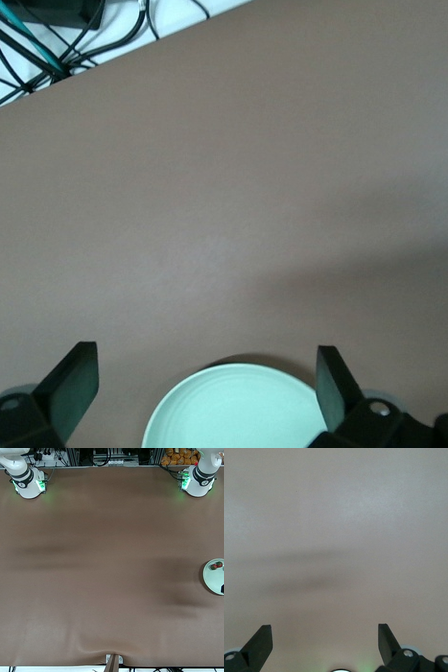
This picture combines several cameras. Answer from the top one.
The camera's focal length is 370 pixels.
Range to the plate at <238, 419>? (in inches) The camera is separated from the plate at <238, 419> by 13.8 inches.
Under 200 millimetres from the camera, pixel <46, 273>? no
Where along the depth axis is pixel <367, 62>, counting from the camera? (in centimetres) From the viewpoint of this photo, pixel <367, 62> is 34.3 centimetres away.
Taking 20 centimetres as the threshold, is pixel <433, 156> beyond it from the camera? yes
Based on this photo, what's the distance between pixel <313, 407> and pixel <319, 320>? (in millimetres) Measured point to point, pixel <313, 407> and pixel <319, 320> are 76 millimetres apart.
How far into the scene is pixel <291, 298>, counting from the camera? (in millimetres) The range from the camera to pixel <291, 298> is 349 millimetres.
